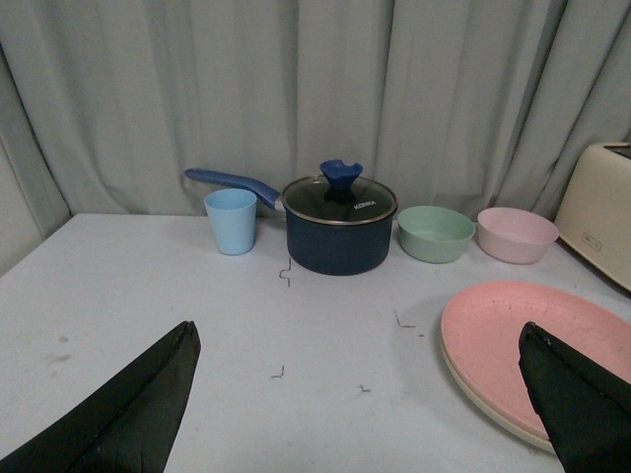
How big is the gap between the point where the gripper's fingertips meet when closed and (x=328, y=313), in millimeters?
400

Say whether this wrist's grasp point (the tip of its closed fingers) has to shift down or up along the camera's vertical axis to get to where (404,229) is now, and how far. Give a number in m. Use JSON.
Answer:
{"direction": "up", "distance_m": 0.042}

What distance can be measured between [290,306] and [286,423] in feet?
0.55

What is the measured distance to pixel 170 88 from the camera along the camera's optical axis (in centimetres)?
56.8

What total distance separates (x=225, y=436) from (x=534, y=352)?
324 millimetres

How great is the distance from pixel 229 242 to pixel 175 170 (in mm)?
163

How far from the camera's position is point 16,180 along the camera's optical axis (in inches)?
22.79

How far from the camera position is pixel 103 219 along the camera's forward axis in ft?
2.35

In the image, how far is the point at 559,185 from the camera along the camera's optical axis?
2.136 feet

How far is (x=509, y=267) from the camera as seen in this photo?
59.3cm

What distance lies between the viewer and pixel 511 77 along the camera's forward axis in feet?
1.81

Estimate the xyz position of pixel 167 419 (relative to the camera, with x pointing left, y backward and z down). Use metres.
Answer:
(0.032, -0.084, 0.038)

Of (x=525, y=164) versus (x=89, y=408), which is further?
(x=525, y=164)

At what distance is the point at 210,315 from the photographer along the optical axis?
0.49m

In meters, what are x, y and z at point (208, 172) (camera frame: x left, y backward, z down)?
(0.171, -0.630, -0.111)

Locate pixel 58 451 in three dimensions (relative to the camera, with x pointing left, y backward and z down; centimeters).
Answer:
(4.0, -6.1, 3.3)

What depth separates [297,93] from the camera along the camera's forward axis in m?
0.57

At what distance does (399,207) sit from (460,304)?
25.4 cm

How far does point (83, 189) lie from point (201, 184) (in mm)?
209

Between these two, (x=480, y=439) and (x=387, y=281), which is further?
(x=387, y=281)

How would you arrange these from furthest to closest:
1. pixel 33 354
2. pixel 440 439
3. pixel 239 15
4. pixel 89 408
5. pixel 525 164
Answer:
pixel 525 164
pixel 239 15
pixel 33 354
pixel 440 439
pixel 89 408

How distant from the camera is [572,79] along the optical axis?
555mm

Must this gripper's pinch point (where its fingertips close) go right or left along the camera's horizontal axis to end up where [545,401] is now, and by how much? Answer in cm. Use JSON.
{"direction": "right", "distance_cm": 4.4}

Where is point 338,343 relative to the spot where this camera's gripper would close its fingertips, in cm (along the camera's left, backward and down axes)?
(-1.8, -34.9, 9.4)

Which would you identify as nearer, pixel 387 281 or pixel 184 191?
pixel 387 281

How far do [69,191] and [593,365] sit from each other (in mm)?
773

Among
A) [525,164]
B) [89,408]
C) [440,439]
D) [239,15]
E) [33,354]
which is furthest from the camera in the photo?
[525,164]
